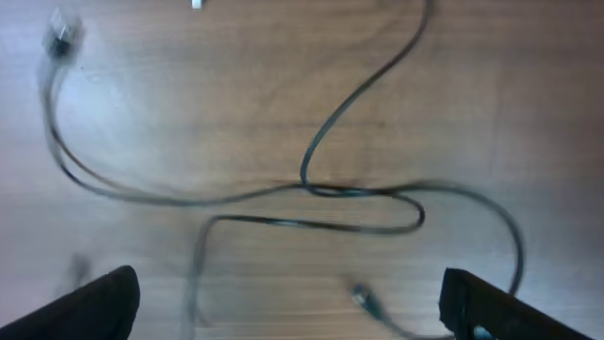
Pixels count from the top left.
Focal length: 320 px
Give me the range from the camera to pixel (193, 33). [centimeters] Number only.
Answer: 25.1
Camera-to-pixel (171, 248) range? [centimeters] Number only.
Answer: 28.3
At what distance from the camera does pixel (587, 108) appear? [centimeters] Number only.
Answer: 26.9
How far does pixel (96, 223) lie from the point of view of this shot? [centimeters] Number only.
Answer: 27.7
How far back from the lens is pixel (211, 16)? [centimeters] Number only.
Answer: 24.9
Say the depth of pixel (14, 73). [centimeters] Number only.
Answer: 25.4
